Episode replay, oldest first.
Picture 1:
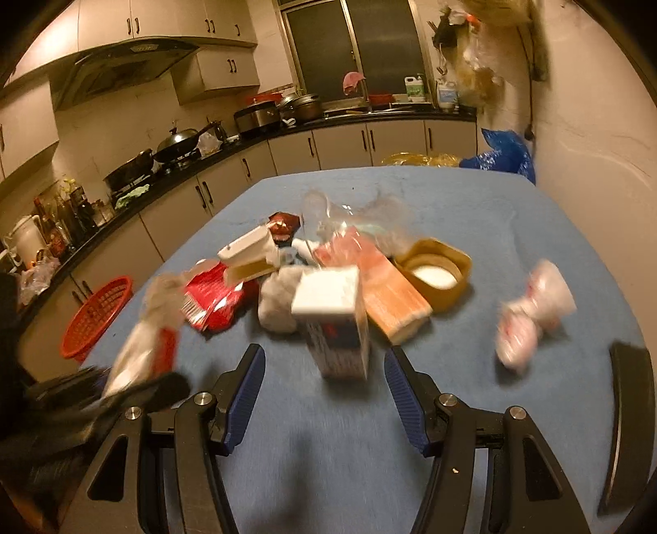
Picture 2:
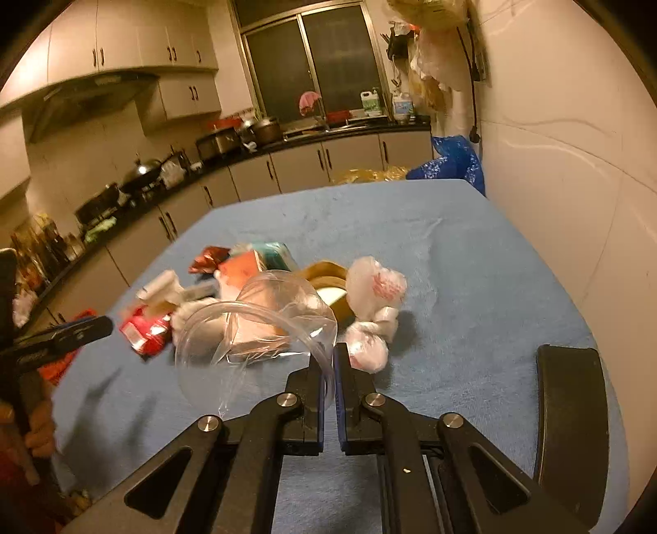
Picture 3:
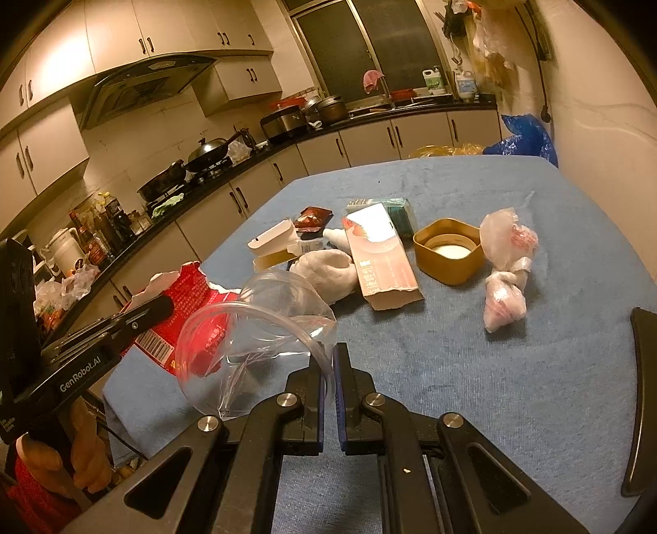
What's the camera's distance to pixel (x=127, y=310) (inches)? 5.6 in.
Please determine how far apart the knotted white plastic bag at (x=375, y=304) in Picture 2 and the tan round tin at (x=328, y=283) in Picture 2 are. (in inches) I get 3.6 in.
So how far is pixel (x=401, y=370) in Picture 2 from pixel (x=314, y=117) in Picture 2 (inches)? My estimate is 87.9 in.
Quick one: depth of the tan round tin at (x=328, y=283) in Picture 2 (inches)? Estimated at 10.8 in.
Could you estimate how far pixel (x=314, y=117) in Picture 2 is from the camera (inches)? I'd estimate 72.1 in.
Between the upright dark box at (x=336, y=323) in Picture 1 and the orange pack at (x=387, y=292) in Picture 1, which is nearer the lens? The upright dark box is closer.
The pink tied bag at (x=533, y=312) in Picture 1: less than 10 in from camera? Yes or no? yes
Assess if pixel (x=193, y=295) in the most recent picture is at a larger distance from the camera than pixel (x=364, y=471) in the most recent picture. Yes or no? yes
